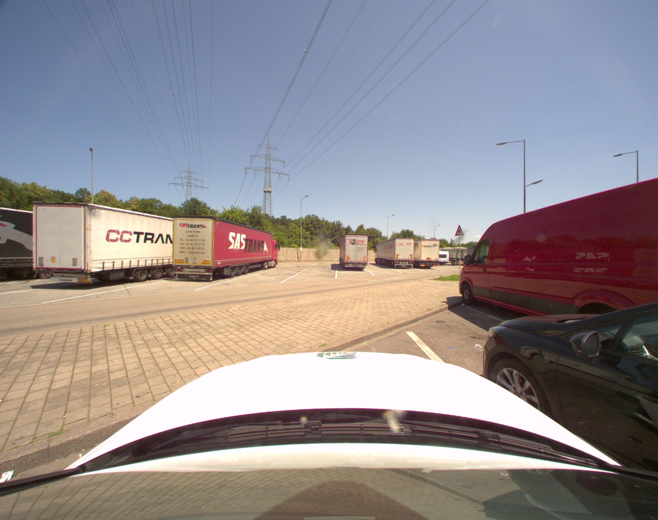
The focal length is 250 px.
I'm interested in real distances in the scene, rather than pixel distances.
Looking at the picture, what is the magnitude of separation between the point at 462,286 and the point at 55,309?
13.2m

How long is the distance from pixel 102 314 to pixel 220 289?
6082mm

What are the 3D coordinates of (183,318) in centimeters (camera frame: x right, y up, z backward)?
(-347, -136, -570)

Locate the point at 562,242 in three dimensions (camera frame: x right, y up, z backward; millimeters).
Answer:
(4080, 283, -4383)

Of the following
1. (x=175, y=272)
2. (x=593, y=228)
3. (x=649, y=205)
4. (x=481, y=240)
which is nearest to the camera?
(x=649, y=205)

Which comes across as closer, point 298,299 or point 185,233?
point 298,299

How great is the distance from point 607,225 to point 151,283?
18.2 metres

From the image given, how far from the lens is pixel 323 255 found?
5316 centimetres

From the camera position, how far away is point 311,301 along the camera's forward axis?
8.03 meters

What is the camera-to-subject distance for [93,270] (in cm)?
1172

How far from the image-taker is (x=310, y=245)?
55.2 metres

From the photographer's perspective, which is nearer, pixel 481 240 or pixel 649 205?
pixel 649 205

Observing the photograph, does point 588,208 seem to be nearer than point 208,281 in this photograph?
Yes

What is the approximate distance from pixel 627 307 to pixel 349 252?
25198 mm

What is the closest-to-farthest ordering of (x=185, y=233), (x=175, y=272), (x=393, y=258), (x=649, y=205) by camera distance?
(x=649, y=205) < (x=185, y=233) < (x=175, y=272) < (x=393, y=258)

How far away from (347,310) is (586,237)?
16.0 feet

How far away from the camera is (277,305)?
733cm

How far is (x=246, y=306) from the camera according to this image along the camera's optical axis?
6.94 meters

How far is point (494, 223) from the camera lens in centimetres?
666

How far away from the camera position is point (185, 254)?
15112mm

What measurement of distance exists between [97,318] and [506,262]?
33.8 feet

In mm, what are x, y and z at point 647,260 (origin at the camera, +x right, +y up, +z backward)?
(3969, -27, -3112)

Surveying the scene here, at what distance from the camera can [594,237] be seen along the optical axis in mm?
3817
